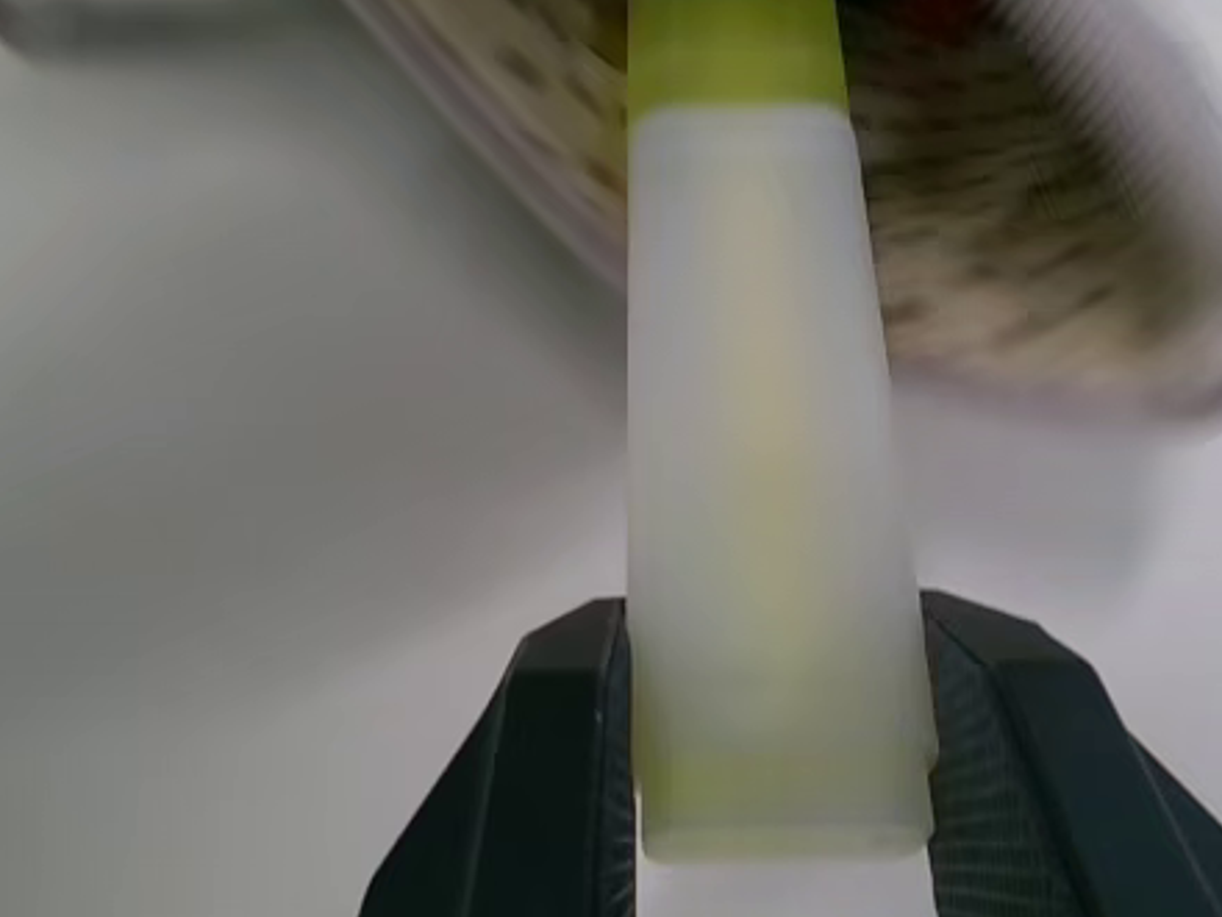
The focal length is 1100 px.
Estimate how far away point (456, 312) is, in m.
0.164
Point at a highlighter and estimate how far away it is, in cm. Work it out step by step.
Location: (759, 420)
Endpoints: (628, 396), (889, 389)
Apparent size = √((889 - 628)² + (396 - 389)²) = 261 px
Physical size ≈ 2.3 cm
Depth = focal length · physical size / apparent size = 1100 · 2.3 / 261 = 9.7 cm
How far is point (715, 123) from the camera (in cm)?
10.8
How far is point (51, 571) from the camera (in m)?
0.142
